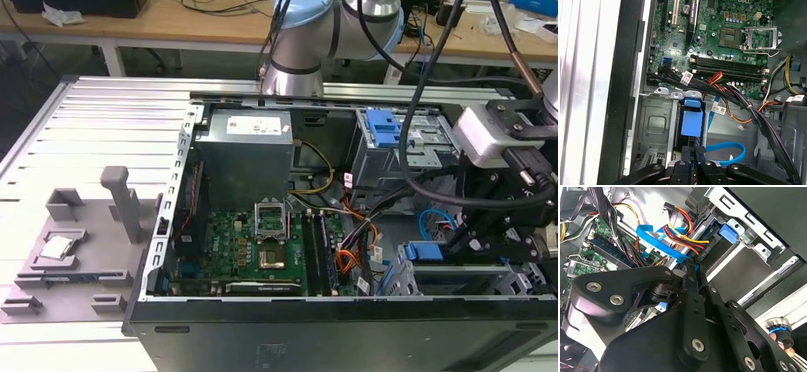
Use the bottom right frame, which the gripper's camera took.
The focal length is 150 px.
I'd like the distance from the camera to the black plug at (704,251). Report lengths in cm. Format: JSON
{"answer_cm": 14.8}

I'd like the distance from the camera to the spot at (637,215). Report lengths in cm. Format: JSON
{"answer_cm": 28.4}

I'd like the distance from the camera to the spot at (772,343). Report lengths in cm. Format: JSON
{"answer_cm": 9.0}

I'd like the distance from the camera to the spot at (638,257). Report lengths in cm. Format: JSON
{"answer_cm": 24.9}

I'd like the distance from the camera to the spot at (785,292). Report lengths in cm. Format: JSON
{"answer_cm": 14.4}

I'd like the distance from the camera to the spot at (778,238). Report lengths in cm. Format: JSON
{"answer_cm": 12.6}

